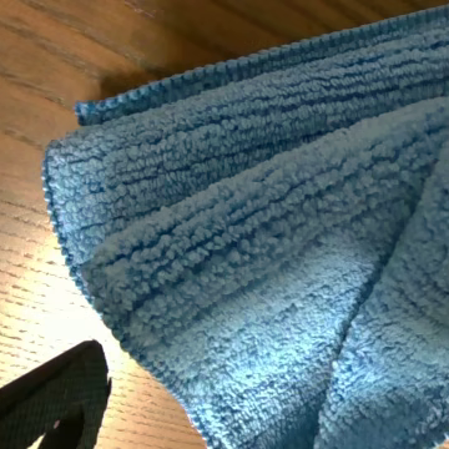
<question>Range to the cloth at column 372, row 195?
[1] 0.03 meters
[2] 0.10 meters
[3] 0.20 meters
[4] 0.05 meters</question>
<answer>[2]</answer>
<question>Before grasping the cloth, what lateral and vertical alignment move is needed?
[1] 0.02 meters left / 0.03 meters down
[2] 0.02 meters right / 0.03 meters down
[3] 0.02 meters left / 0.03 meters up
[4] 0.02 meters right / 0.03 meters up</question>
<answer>[4]</answer>
